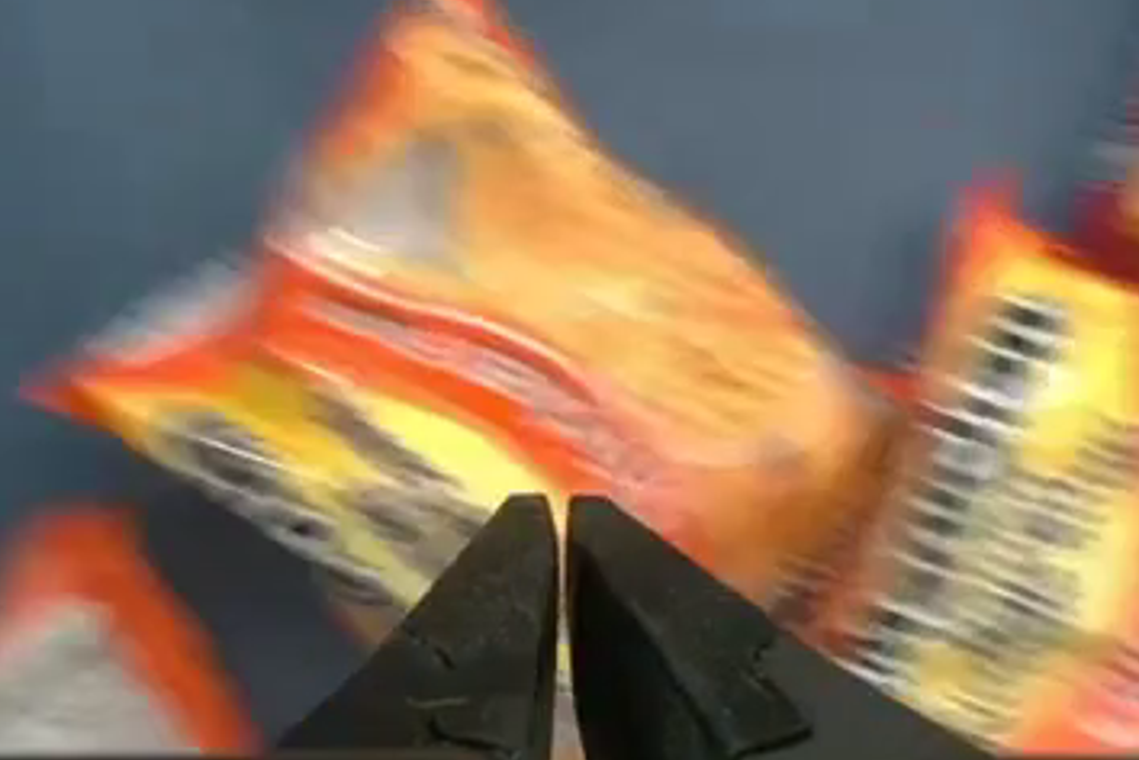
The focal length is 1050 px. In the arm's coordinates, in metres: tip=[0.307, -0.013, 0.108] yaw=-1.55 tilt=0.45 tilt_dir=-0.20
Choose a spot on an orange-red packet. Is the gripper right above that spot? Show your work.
Orange-red packet: pixel (458, 381)
Going straight down, the gripper lands at: (461, 497)
Gap right in the picture ≈ -0.005 m
Gap up in the picture ≈ 0.021 m
Picture right, in the arm's axes = (cos(yaw), sin(yaw)) = (cos(-1.55), sin(-1.55)) = (0.021, -1.000)
Picture up, in the arm's axes = (-sin(yaw), cos(yaw)) = (1.000, 0.021)
Move = gap right * picture right + gap up * picture up = -0.005 * (0.021, -1.000) + 0.021 * (1.000, 0.021) = (0.021, 0.005) m
New position = tip + move = (0.307, -0.013) + (0.021, 0.005) = (0.328, -0.008) m
Distance to move = sqrt(0.021^2 + 0.005^2) = 0.022 m
Lined up (within 0.02 m)? 0.022 >= 0.02, so no
